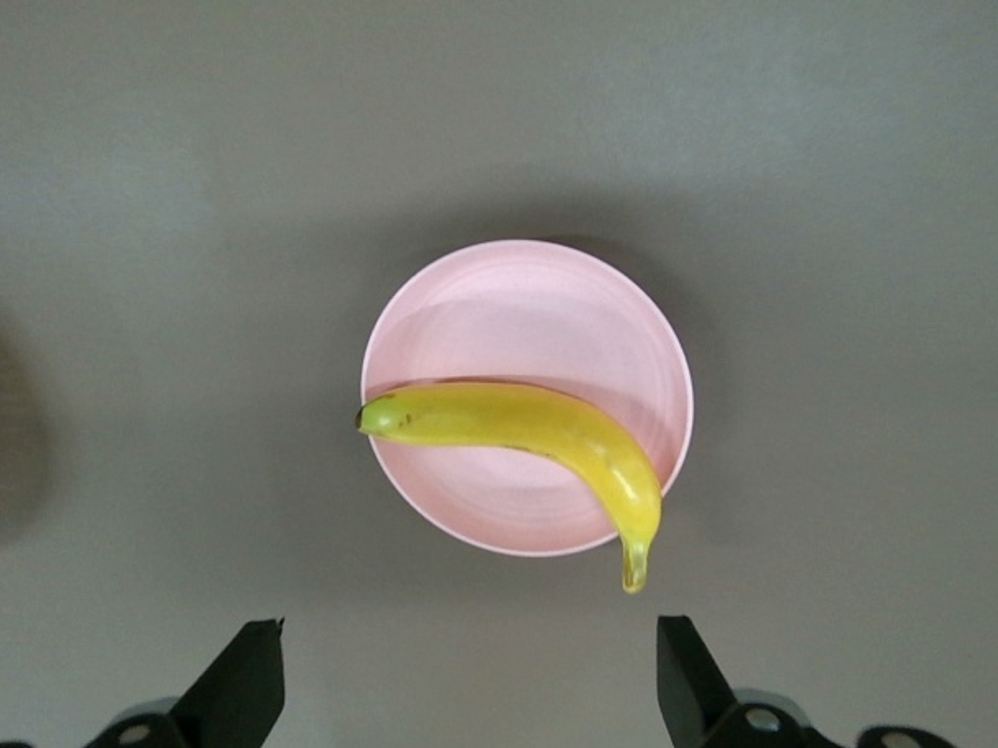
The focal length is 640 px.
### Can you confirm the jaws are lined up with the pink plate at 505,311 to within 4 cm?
No

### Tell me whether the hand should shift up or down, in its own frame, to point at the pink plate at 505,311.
Up

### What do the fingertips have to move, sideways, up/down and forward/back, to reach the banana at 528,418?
2.2 cm to the right; 2.5 cm up; 20.2 cm forward

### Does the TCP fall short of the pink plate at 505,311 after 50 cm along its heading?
No

